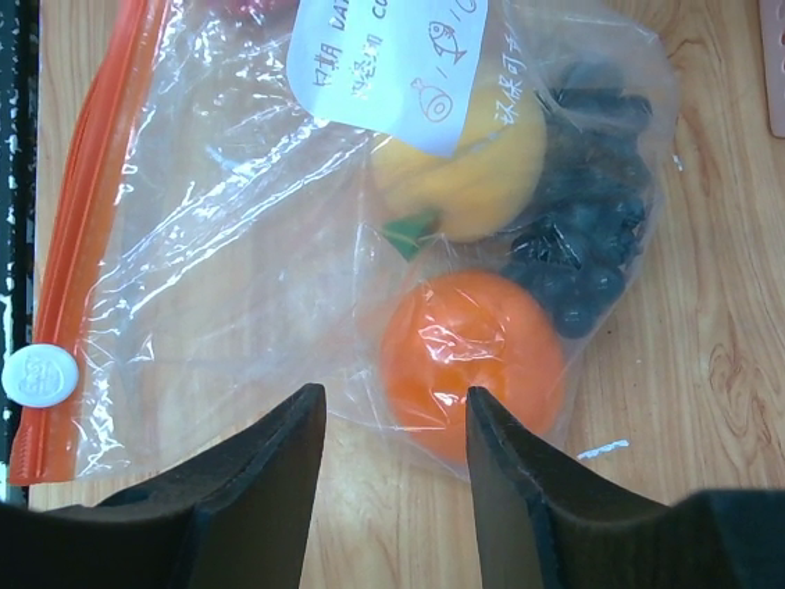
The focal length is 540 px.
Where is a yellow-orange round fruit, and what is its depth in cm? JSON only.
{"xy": [468, 329], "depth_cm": 21.8}
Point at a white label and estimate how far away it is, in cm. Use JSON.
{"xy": [382, 65], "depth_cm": 14.6}
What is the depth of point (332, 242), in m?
0.288
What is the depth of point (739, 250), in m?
0.279
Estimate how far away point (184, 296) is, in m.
0.288
